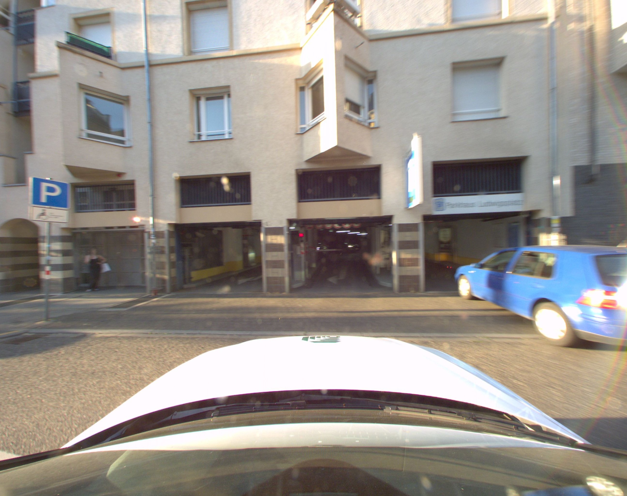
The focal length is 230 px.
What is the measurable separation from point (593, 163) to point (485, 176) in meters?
2.59

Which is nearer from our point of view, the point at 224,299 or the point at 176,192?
the point at 224,299

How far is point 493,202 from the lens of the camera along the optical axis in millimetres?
6789

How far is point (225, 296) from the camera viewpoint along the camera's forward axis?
23.1ft

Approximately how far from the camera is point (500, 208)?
6.77 metres

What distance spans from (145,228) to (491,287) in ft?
32.3

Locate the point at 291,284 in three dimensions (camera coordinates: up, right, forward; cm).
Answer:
(-122, -86, 761)

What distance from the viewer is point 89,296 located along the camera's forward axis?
307 inches

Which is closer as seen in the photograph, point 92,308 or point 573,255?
point 573,255

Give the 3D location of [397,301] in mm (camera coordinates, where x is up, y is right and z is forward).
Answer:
(-1380, 2036, 6004)

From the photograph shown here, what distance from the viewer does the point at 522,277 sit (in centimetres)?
406

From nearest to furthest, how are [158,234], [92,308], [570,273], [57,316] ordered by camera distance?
[570,273] < [57,316] < [92,308] < [158,234]

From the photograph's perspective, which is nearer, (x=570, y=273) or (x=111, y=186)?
(x=570, y=273)

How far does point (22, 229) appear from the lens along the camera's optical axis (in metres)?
9.19

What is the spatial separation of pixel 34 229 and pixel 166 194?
6934 mm

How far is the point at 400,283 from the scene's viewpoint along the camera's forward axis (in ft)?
22.6

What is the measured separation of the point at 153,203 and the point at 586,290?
1009 cm

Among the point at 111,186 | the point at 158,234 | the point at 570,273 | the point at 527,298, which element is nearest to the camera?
the point at 570,273

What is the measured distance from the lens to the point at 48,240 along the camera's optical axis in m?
8.15

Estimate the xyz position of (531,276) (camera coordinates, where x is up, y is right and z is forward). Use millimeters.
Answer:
(-499, 3563, 3910)

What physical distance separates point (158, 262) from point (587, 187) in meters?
12.7

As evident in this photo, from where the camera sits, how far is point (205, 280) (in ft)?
31.8

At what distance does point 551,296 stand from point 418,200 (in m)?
3.09
